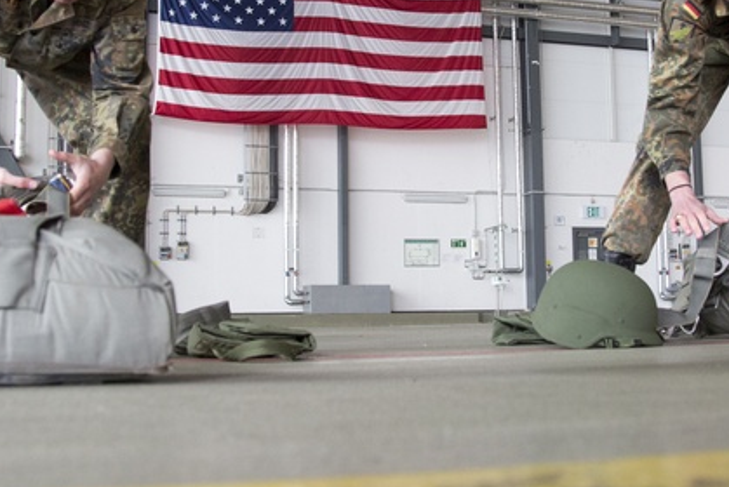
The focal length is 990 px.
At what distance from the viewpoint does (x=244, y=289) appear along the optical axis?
27.5ft

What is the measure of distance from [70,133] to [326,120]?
17.4 feet

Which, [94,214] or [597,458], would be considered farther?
[94,214]

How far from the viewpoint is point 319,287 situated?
829 centimetres

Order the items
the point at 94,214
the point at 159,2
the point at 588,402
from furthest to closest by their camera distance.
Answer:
the point at 159,2, the point at 94,214, the point at 588,402

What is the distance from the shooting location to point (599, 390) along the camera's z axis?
51.4 inches

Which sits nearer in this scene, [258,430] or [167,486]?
[167,486]

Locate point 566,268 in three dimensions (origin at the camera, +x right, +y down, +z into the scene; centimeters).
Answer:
(58, 7, 280)

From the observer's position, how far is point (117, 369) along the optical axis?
1.56m

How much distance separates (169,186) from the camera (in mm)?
8220

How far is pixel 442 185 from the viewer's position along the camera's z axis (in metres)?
8.85

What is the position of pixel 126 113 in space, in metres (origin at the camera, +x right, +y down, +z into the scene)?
(-0.67, -0.37, 2.83)

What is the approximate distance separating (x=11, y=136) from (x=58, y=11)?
18.5 feet

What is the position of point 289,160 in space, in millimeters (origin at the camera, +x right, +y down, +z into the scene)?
(-628, -717, 8447)

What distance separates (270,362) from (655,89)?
6.30 feet

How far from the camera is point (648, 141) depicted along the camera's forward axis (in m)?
3.46

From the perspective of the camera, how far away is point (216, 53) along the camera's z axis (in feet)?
26.4

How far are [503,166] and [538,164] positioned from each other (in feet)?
1.11

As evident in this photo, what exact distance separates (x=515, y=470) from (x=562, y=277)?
216 cm

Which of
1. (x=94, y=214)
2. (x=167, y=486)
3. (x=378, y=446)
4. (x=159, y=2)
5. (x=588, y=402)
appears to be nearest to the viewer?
(x=167, y=486)

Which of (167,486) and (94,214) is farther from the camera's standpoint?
(94,214)

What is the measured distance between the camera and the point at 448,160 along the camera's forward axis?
8.87 meters

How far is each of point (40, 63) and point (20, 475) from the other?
248cm
